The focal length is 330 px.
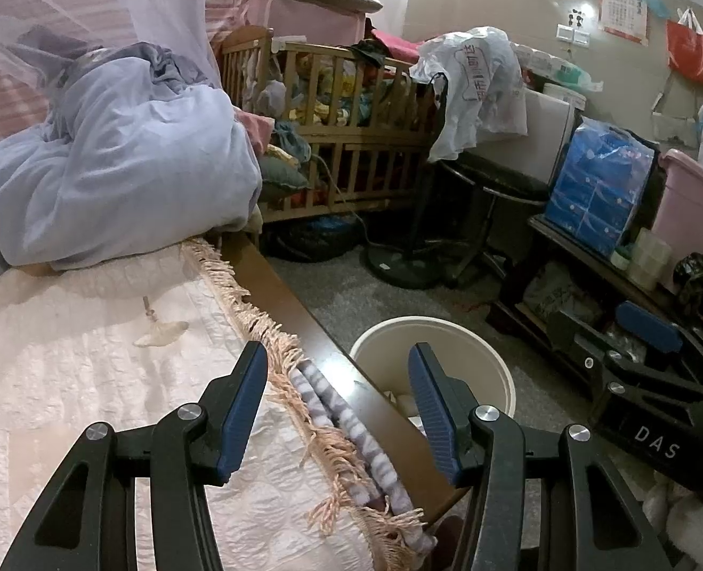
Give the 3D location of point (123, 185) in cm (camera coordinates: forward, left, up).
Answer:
(31.7, 27.6, 12.0)

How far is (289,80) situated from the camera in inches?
33.40

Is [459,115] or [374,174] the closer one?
[459,115]

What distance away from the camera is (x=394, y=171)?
51.28 inches

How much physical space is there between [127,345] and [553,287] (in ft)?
3.70

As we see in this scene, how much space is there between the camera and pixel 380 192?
4.352ft

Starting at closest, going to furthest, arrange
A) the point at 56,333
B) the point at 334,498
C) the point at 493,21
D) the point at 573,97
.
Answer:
the point at 334,498 → the point at 56,333 → the point at 573,97 → the point at 493,21

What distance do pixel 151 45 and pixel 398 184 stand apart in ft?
3.65

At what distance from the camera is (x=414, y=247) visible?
55.19 inches

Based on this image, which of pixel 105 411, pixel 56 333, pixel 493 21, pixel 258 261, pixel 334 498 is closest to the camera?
pixel 334 498

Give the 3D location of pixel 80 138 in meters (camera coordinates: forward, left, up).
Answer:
(0.295, 0.364, 0.195)

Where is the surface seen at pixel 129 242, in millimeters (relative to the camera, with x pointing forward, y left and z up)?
(359, 290, 55)

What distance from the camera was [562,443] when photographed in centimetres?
7.1

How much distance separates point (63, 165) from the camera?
303mm

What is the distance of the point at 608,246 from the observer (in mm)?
743

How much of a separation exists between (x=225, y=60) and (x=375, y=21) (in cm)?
103.8

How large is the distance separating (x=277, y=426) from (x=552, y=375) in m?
1.07

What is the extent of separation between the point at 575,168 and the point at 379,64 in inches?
28.17

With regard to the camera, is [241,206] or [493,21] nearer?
[241,206]

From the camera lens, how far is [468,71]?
82.0 centimetres

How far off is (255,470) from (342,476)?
7.1 centimetres

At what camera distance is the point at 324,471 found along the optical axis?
0.24 metres

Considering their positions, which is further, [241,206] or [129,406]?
[241,206]
